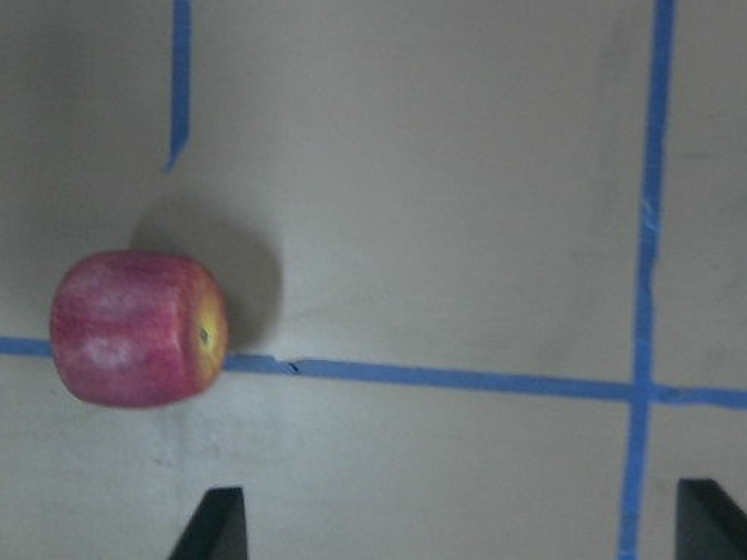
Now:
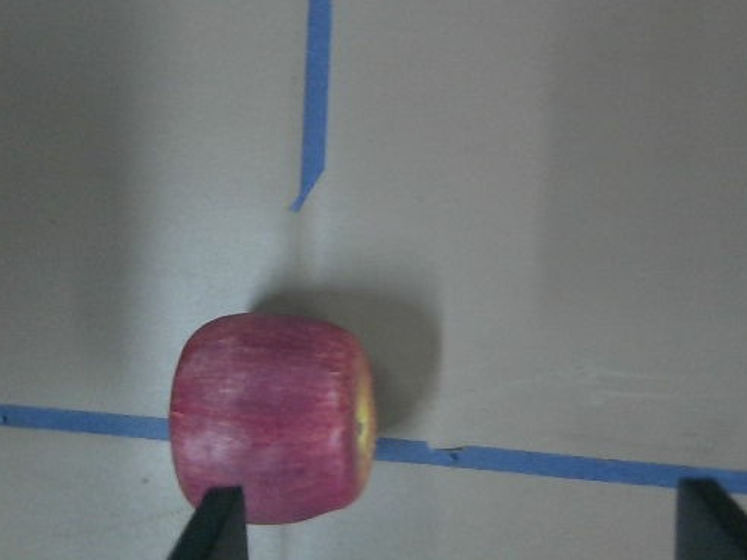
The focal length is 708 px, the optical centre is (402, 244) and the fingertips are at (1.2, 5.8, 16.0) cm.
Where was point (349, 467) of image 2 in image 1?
[188, 361]
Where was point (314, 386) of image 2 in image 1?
[158, 298]
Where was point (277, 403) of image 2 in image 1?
[129, 311]
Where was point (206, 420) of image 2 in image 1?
[76, 327]
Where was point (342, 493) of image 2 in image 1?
[184, 382]
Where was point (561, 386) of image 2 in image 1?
[376, 309]
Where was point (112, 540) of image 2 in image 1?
[28, 441]
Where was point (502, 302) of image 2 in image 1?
[329, 244]
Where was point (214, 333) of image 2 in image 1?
[86, 262]
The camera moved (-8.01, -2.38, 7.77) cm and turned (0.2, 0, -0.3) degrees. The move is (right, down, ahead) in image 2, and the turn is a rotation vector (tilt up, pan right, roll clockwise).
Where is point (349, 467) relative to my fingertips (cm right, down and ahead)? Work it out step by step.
Match in image 1: (188, 361)
Lens distortion: small
Corrected for the turn = (188, 361) rotated by (-0.2, 0, 0.3) degrees = (187, 362)
Disparity in x = 187 - 349 = -162 px
Pixels from centre = 187 - 402 = -215 px
Depth = (focal length * move right - pixels from centre * move ahead) / disparity = (708 * (-8.01) - (-215) * 7.77) / (-162) = (-5671.08 - (-1670.55)) / (-162) = -4000.53 / (-162) = 24.7 cm
Right of the camera = (x - centre x) * depth / focal length = (349 - 402) * 24.7 / 708 = -1.8 cm
Down from the camera = (y - centre y) * depth / focal length = (467 - 244) * 24.7 / 708 = 7.8 cm
Offset = (right, down, depth) - fingertips = (-1.8, 7.8, 24.7) - (1.2, 5.8, 16.0) = (-3.0, 2.0, 8.7) cm
Between the fingers? no
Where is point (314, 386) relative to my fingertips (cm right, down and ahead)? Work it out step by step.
Match in image 1: (158, 298)
Lens distortion: small
Corrected for the turn = (158, 298) rotated by (-0.2, 0, 0.3) degrees = (158, 299)
Disparity in x = 158 - 314 = -156 px
Pixels from centre = 158 - 402 = -244 px
Depth = (focal length * move right - pixels from centre * move ahead) / disparity = (708 * (-8.01) - (-244) * 7.77) / (-156) = (-5671.08 - (-1895.88)) / (-156) = -3775.2 / (-156) = 24.2 cm
Right of the camera = (x - centre x) * depth / focal length = (314 - 402) * 24.2 / 708 = -3.0 cm
Down from the camera = (y - centre y) * depth / focal length = (386 - 244) * 24.2 / 708 = 4.9 cm
Offset = (right, down, depth) - fingertips = (-3.0, 4.9, 24.2) - (1.2, 5.8, 16.0) = (-4.2, -0.9, 8.2) cm
Between the fingers? no
